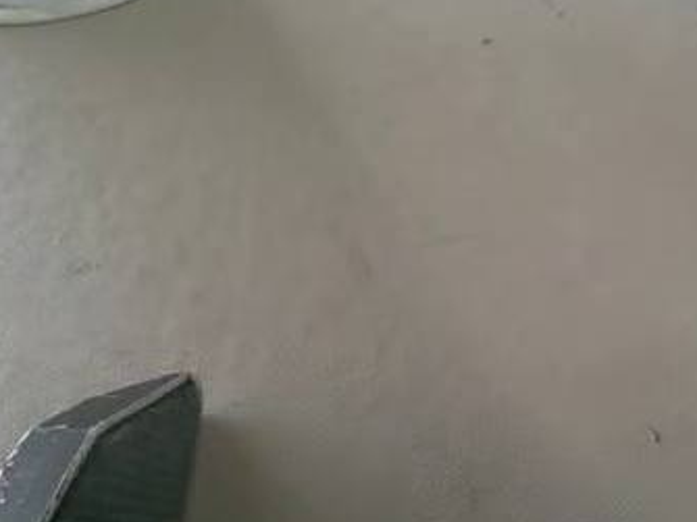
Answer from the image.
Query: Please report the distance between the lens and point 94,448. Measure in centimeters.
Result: Approx. 7 cm.
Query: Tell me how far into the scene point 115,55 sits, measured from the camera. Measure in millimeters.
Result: Approx. 157 mm.
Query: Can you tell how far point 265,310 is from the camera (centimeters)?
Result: Approx. 12 cm.
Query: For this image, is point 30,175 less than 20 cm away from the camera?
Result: Yep.
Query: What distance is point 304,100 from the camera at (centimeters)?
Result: Approx. 15 cm.
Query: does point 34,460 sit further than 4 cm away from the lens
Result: Yep.
